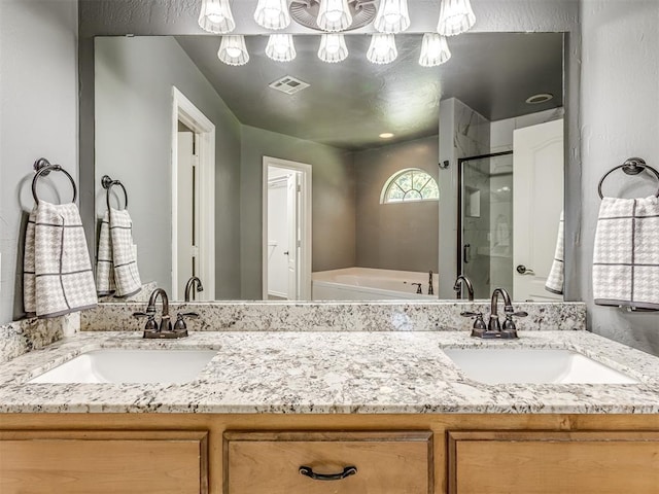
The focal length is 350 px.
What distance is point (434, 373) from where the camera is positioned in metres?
0.97

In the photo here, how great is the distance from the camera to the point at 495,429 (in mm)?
823

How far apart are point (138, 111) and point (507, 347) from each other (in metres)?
1.77

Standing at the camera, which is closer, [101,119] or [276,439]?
[276,439]

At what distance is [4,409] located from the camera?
80 centimetres

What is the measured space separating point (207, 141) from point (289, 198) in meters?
0.45

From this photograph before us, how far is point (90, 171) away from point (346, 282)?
3.86ft

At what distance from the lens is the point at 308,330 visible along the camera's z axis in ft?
4.76

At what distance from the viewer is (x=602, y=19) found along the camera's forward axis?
1.38 m

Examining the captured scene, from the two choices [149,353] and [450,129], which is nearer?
[149,353]

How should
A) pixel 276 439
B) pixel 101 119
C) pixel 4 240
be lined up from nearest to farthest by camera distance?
pixel 276 439 < pixel 4 240 < pixel 101 119

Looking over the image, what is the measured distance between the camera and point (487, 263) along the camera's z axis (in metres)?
1.52

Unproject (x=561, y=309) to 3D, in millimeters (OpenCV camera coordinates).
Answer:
(939, 252, 1430)

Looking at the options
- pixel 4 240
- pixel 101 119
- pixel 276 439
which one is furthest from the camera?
pixel 101 119

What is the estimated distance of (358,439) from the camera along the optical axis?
0.81 meters

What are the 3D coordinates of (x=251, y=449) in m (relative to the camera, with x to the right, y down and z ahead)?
(-0.18, 0.47, 0.82)

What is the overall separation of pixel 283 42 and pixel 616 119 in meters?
1.34

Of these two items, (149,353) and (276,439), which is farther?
(149,353)

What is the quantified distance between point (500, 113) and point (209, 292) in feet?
4.79

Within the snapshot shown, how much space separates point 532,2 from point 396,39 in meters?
0.58

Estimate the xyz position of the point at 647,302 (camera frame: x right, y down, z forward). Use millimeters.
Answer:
(1026, 178, 1142)

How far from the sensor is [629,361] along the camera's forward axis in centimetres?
106

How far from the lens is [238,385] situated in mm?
889
